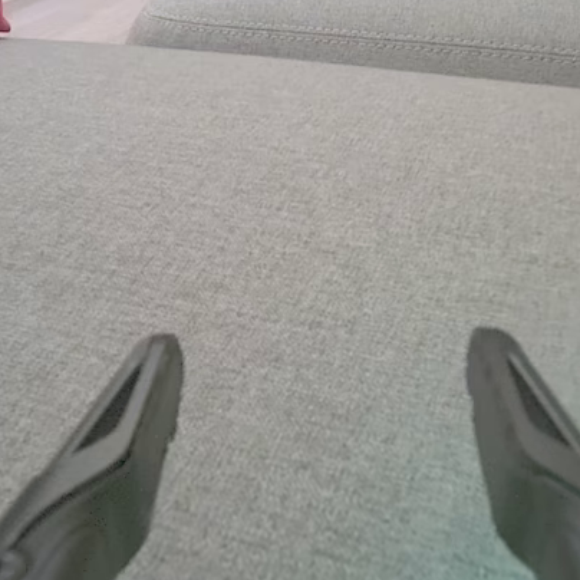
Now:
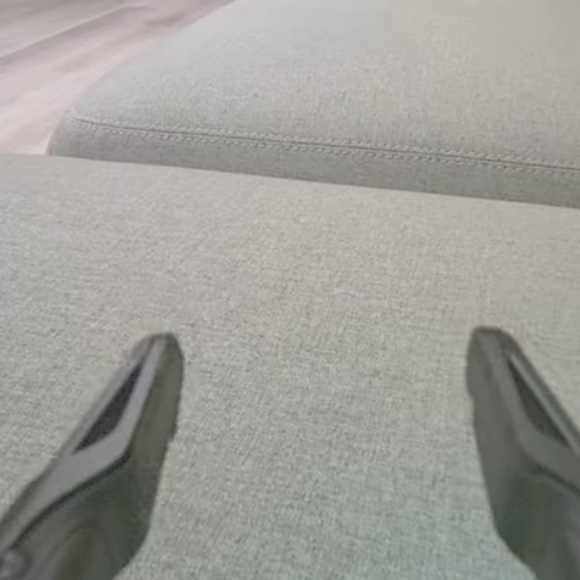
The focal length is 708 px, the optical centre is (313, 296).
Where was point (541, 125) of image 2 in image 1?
out of view
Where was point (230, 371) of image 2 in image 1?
[356, 252]
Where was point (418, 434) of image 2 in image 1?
out of view
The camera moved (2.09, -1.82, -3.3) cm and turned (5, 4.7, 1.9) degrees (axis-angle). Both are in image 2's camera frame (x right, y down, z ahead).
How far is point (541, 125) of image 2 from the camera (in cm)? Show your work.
Match in image 1: out of view, so can't triangulate
Depth by eye ≈ 52.0 cm
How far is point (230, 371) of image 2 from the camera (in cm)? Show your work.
Match in image 1: (356, 252)
Lens distortion: small
Without the rotation = (356, 252) rotated by (-5, -4.7, -1.9) degrees = (297, 313)
Shift in x = 297 − 230 = 67 px
Pixels from centre = 297 − 313 = -16 px
Depth = (focal length × move right − pixels from centre × move ahead) / shift = (708 × 2.09 − (-16) × (-3.3)) / 67 = (1479.72 − 52.8) / 67 = 1426.92 / 67 = 21.3 cm
